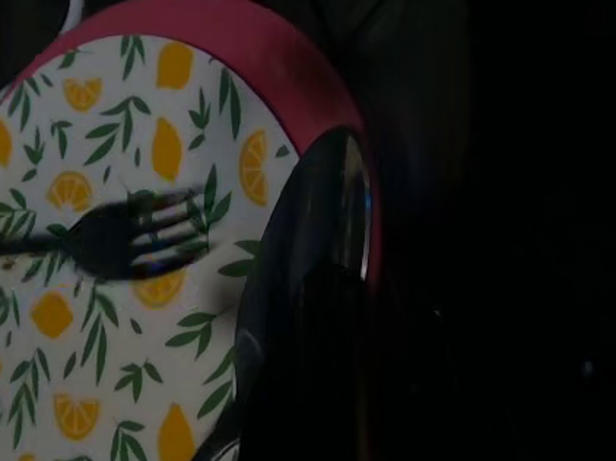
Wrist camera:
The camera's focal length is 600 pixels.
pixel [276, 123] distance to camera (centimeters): 14.6
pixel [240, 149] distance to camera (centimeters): 14.8
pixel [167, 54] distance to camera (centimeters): 16.2
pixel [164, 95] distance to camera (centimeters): 16.1
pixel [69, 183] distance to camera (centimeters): 17.4
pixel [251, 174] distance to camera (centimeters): 14.6
